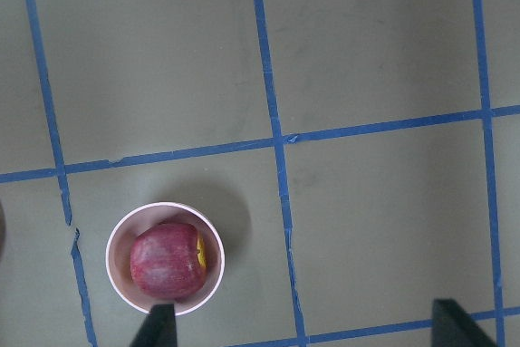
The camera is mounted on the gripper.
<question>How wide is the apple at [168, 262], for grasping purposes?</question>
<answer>7.4 cm</answer>
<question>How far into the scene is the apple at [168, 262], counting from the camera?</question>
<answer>42.4 cm</answer>
